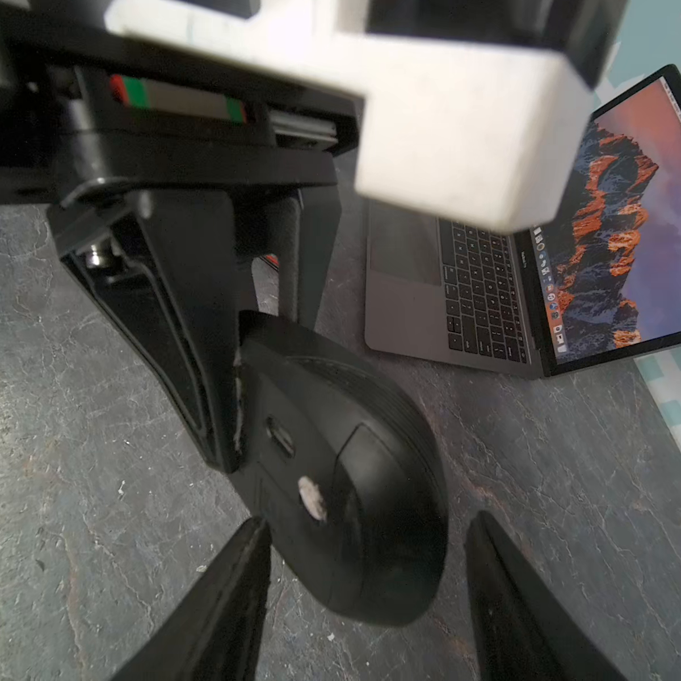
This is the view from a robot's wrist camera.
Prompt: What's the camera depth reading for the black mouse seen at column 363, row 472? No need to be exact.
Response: About 3 inches.

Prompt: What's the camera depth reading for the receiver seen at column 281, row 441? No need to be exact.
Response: About 4 inches.

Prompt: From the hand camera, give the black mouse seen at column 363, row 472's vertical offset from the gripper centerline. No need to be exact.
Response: 1 inch up in the tool frame.

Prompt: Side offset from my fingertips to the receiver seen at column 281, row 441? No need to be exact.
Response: Looks like 1 inch to the left.

